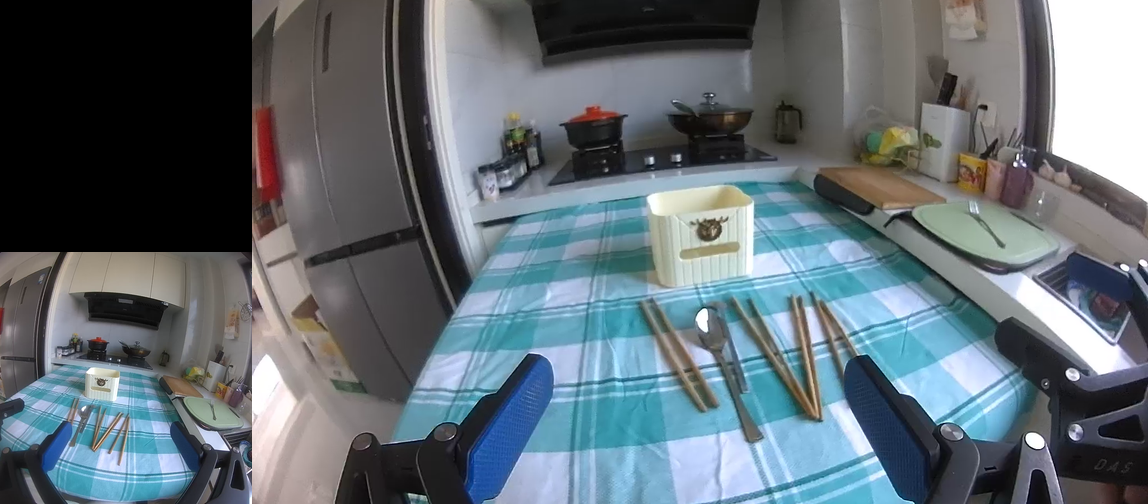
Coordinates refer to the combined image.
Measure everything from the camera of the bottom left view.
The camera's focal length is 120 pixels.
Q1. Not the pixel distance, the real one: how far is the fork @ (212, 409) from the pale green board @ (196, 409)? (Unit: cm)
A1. 12.9 cm

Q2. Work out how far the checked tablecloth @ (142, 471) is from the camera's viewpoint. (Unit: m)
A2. 0.241 m

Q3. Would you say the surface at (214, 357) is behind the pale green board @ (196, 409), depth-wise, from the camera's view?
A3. yep

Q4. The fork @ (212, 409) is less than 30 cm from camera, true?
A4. nope

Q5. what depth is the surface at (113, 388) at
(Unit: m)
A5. 0.548 m

